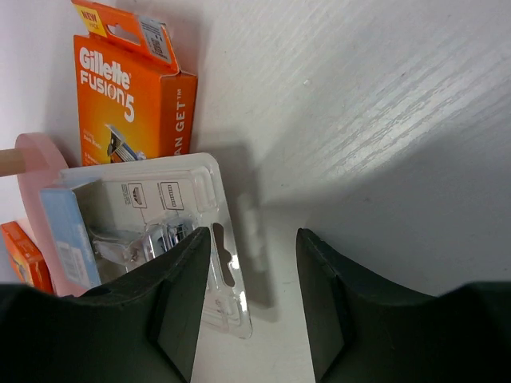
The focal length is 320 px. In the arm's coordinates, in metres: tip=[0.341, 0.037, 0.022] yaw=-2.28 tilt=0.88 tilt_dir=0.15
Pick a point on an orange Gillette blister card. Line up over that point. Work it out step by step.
Orange Gillette blister card: pixel (136, 93)
Going straight down, the gripper lands at: (271, 218)
Error right in the image ≈ -0.083 m
Error up in the image ≈ 0.059 m
Image right, in the arm's axes = (cos(yaw), sin(yaw)) = (cos(-2.28), sin(-2.28)) = (-0.651, -0.759)
Image up, in the arm's axes = (-sin(yaw), cos(yaw)) = (0.759, -0.651)
Move = error right * image right + error up * image up = -0.083 * (-0.651, -0.759) + 0.059 * (0.759, -0.651) = (0.099, 0.025) m
New position = tip + move = (0.341, 0.037) + (0.099, 0.025) = (0.440, 0.062) m
Distance to move = sqrt(0.099^2 + 0.025^2) = 0.102 m
Lined up to begin with (within 0.02 m)? 0.102 >= 0.02, so no
